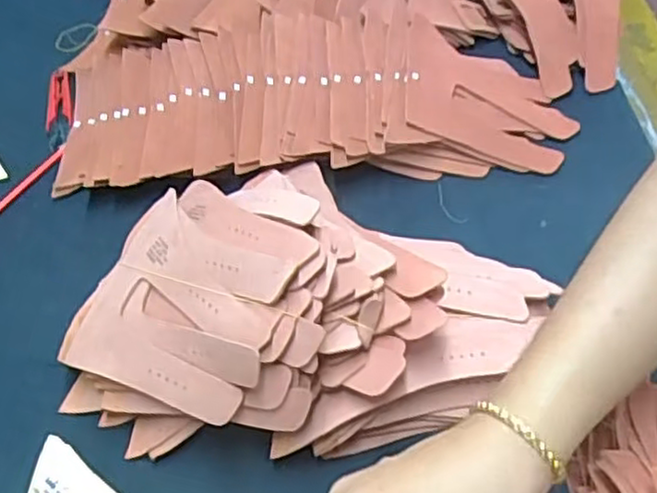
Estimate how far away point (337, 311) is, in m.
0.428
